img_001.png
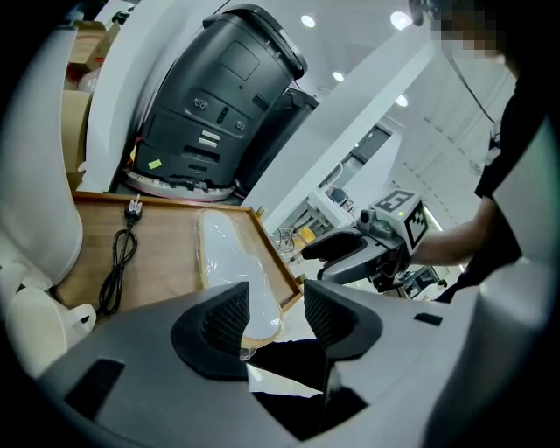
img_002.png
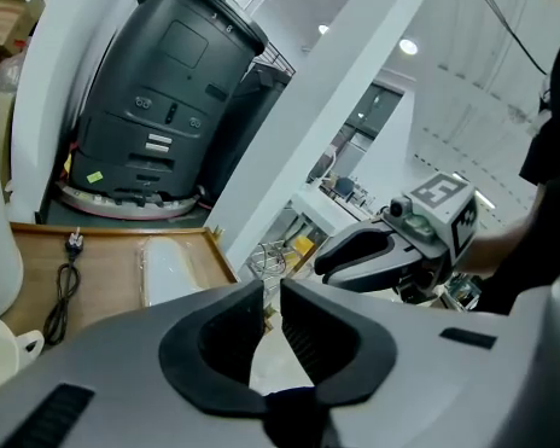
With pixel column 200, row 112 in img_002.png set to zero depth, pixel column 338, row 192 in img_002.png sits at 3098 mm.
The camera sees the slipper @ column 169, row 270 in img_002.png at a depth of 299 mm.
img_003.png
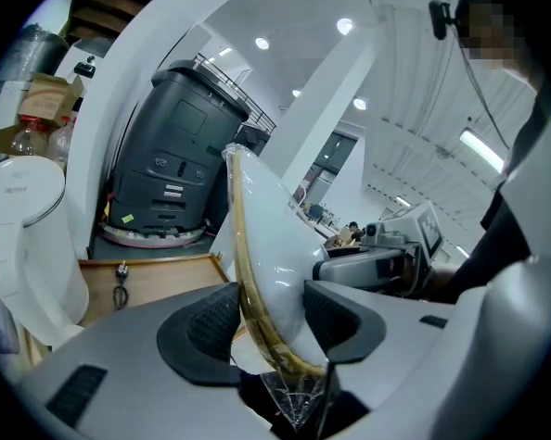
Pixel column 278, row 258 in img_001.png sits 341 mm from the camera.
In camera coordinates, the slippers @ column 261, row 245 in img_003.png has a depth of 102 mm.
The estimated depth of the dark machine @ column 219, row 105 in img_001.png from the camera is 447 mm.
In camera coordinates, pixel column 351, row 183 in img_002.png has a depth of 3795 mm.
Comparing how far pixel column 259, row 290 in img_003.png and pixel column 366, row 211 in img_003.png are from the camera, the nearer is pixel column 259, row 290 in img_003.png.
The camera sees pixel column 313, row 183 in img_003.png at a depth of 6280 mm.
